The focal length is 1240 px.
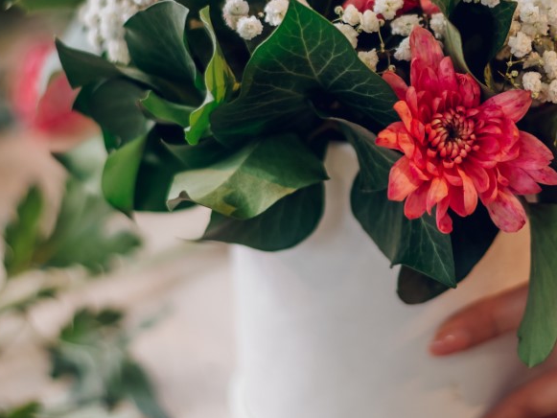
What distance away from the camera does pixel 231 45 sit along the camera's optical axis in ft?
1.81

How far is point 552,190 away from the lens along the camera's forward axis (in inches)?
21.3

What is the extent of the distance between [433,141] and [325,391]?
19 centimetres

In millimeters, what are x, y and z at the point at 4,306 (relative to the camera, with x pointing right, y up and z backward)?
(-180, -63, -846)

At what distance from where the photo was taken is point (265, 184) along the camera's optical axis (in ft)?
1.74

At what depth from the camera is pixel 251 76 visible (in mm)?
513

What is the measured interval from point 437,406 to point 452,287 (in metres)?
0.11

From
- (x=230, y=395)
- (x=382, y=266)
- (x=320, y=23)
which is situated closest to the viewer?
(x=320, y=23)

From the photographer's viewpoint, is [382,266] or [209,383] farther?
[209,383]

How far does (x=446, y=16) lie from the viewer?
1.65 ft

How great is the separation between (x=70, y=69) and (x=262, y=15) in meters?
0.11

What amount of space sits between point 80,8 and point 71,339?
0.25 metres

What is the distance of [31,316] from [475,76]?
468 mm

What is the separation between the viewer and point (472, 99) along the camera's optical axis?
50 cm

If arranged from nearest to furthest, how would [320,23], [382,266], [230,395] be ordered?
[320,23] → [382,266] → [230,395]

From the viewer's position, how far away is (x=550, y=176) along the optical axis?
504 millimetres

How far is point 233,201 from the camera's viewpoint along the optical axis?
1.75 ft

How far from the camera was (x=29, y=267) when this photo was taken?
2.71 feet

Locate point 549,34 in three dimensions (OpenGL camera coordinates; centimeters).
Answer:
(11, 7, -51)

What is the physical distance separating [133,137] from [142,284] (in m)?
0.33

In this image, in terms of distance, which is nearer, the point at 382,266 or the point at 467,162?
the point at 467,162

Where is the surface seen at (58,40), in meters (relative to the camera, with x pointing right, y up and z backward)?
(-0.10, 0.08, -0.58)
